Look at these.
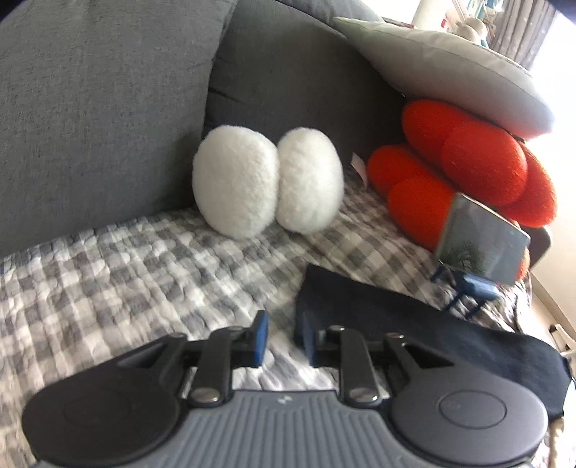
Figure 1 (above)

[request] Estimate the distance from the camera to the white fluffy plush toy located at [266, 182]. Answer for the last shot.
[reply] About 23.1 centimetres from the camera.
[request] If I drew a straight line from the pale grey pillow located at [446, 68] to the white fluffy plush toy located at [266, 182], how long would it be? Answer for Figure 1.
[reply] They're about 31.4 centimetres apart.
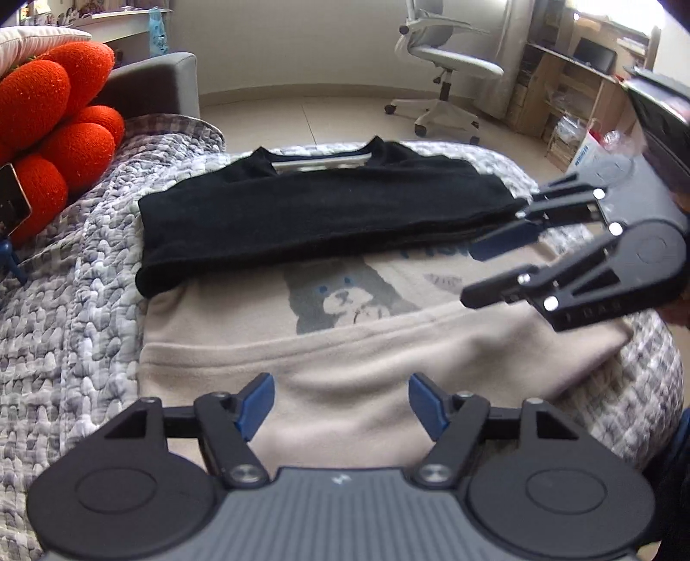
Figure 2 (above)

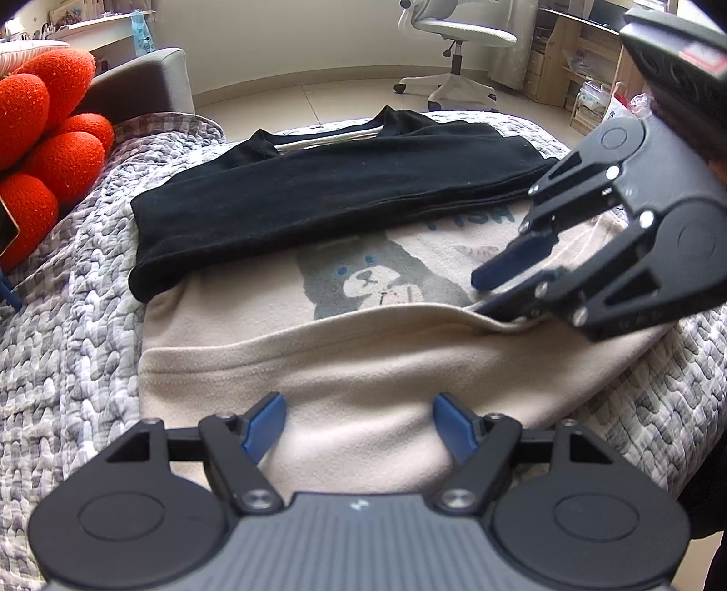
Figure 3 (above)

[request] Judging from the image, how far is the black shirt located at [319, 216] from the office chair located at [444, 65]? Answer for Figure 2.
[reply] Close to 149.7 centimetres.
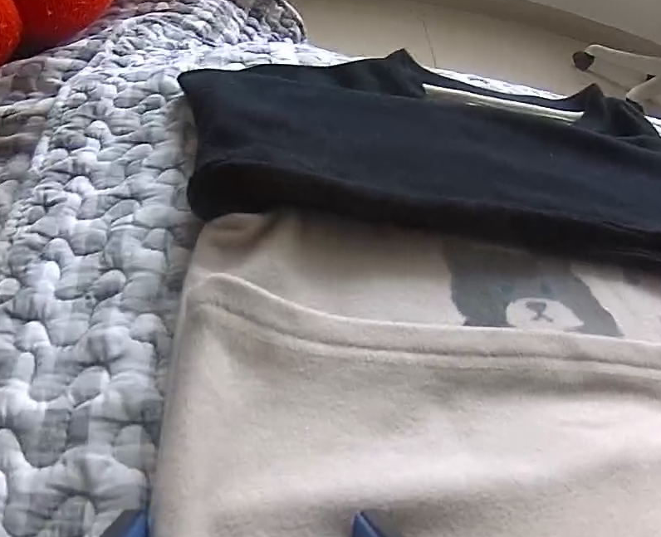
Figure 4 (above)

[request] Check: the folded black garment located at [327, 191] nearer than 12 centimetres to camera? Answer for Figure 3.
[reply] no
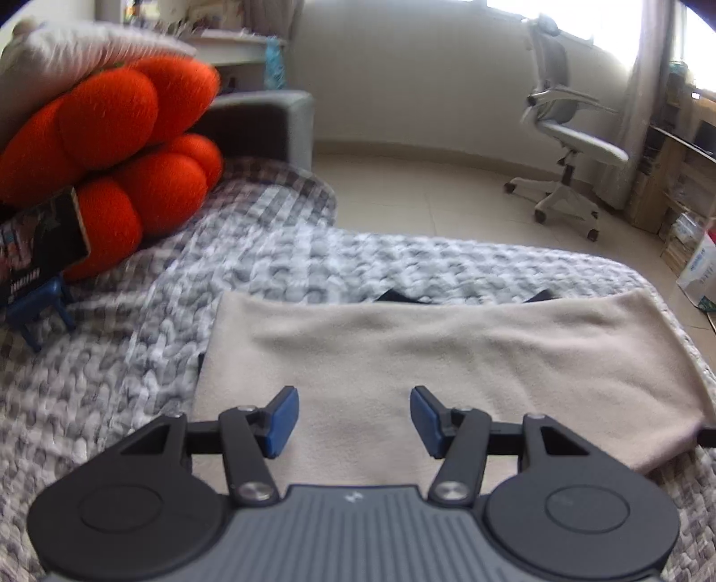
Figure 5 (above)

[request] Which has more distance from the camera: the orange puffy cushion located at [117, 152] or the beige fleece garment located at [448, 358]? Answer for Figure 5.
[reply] I think the orange puffy cushion.
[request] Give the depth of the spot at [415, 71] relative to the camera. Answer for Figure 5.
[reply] Estimated at 152.8 centimetres.
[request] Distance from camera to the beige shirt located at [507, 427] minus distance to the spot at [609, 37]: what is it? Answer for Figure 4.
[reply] I'd say -184.0 centimetres.
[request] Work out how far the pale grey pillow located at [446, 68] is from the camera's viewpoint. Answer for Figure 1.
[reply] The depth is 25.8 centimetres.
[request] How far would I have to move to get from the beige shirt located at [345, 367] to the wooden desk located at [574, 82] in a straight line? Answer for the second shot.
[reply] Best guess: 245.7 centimetres.
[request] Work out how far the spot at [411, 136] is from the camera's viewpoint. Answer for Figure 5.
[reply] It's about 180.5 centimetres away.
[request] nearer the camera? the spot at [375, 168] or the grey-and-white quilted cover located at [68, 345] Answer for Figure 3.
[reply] Going with the grey-and-white quilted cover located at [68, 345].
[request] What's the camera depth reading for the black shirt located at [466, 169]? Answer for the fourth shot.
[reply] About 30.7 centimetres from the camera.
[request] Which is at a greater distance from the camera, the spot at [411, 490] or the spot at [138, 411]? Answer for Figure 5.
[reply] The spot at [138, 411] is farther.
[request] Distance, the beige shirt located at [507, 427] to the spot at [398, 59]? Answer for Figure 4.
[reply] Looks like 27.0 centimetres.
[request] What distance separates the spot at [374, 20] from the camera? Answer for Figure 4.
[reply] Estimated at 179.4 centimetres.
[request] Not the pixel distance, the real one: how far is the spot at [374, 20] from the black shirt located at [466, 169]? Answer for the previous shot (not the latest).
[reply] roughly 165.0 centimetres
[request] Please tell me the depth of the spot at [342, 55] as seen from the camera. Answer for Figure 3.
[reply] Somewhere near 157.8 centimetres.
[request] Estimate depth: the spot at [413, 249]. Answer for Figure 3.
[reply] Close to 22.5 centimetres.
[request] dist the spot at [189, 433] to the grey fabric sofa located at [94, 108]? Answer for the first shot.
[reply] roughly 24.0 centimetres
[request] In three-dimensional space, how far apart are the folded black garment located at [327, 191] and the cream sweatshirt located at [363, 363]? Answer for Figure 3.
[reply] Approximately 14.9 centimetres.
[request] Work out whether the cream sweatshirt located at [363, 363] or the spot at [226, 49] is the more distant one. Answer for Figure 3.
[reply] The spot at [226, 49] is farther.
